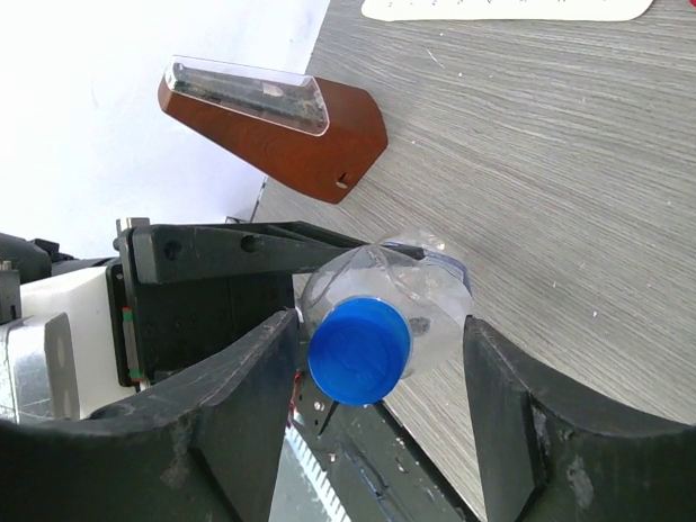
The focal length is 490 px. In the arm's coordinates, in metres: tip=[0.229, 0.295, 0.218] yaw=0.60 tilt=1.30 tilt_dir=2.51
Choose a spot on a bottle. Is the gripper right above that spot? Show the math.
Bottle: pixel (359, 312)
Spot straight below the gripper: (377, 326)
Error right in the picture ≈ -0.004 m
Error up in the picture ≈ 0.004 m
Picture right, in the arm's axes = (cos(yaw), sin(yaw)) = (cos(0.60), sin(0.60)) = (0.825, 0.565)
Picture up, in the arm's axes = (-sin(yaw), cos(yaw)) = (-0.565, 0.825)
Move = error right · picture right + error up · picture up = -0.004 · (0.825, 0.565) + 0.004 · (-0.565, 0.825) = (-0.006, 0.001) m
Target = tip + move = (0.229, 0.295) + (-0.006, 0.001) = (0.223, 0.296) m
Length of the move = √((-0.006)² + 0.001²) = 0.006 m
Lined up (within 0.02 m)? 0.006 < 0.02, so yes
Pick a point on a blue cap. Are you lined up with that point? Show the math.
Blue cap: pixel (359, 348)
Spot straight below the gripper: (377, 326)
Error right in the picture ≈ -0.004 m
Error up in the picture ≈ -0.007 m
Picture right, in the arm's axes = (cos(yaw), sin(yaw)) = (cos(0.60), sin(0.60)) = (0.825, 0.565)
Picture up, in the arm's axes = (-sin(yaw), cos(yaw)) = (-0.565, 0.825)
Move = error right · picture right + error up · picture up = -0.004 · (0.825, 0.565) + (-0.007) · (-0.565, 0.825) = (0.001, -0.008) m
Target = tip + move = (0.229, 0.295) + (0.001, -0.008) = (0.230, 0.287) m
Length of the move = √(0.001² + (-0.008)²) = 0.008 m
Lined up (within 0.02 m)? 0.008 < 0.02, so yes
